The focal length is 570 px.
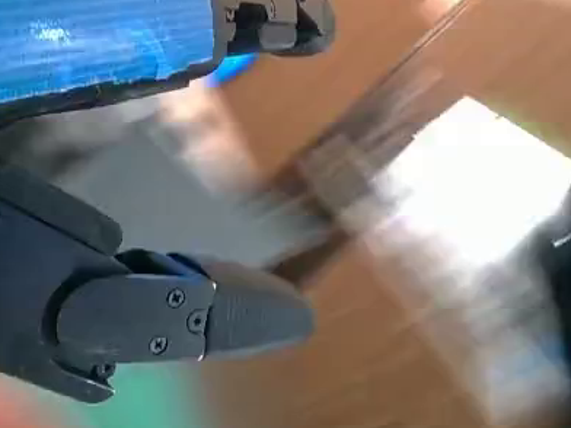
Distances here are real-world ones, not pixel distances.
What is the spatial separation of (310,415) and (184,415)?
6.544 ft

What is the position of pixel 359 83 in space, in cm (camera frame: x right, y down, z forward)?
(51.8, -93.7, 411.6)

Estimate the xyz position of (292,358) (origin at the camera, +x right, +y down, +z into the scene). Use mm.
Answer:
(22, 651, 2654)

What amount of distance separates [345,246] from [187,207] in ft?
6.146

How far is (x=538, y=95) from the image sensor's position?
2.714m

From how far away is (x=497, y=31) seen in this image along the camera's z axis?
3.220m

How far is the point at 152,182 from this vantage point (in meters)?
1.050

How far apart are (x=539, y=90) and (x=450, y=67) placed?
72.8cm

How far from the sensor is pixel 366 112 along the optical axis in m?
3.989

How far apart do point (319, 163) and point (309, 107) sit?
0.644 metres

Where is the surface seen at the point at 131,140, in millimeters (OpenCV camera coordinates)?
(-276, -132, 997)

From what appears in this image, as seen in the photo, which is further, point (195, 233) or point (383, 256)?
point (383, 256)

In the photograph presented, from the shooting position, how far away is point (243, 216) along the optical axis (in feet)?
3.684

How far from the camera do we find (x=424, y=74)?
3641 millimetres

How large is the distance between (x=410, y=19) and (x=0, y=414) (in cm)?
417.7

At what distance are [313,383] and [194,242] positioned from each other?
1.518m

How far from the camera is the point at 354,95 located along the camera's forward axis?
410.7cm

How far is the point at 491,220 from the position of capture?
99.70 inches

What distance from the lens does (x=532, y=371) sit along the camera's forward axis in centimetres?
192.8

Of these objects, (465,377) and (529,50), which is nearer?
(465,377)

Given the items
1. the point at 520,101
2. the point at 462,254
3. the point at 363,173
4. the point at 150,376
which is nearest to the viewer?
the point at 150,376

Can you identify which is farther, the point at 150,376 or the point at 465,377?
the point at 465,377

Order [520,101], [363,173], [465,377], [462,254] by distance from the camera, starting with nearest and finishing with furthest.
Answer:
[465,377] → [462,254] → [520,101] → [363,173]
